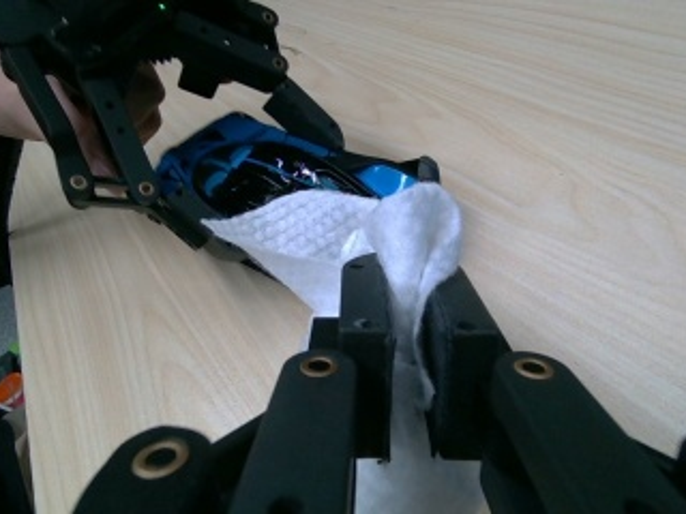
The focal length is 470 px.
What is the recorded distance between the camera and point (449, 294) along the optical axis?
0.086 m

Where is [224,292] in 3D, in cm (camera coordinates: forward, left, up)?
(22.8, 5.8, -1.7)

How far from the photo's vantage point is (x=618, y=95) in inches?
8.73

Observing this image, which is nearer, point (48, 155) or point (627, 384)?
point (627, 384)

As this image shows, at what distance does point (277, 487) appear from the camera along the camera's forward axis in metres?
0.047

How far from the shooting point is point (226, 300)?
0.732 feet

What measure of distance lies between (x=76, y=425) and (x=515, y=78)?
282 millimetres

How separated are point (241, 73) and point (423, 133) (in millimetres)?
103

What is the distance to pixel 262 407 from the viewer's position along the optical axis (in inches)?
7.04

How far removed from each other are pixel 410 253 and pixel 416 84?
224 millimetres

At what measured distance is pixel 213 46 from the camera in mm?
195

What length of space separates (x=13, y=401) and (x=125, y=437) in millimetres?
1124

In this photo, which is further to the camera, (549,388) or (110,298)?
(110,298)

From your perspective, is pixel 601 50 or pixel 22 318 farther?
pixel 22 318

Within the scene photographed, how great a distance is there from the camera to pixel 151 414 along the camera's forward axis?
0.195m

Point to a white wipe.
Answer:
[369,243]

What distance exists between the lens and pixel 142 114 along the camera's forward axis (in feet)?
0.757

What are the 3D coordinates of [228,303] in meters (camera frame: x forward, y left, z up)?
(0.222, 0.054, -0.022)
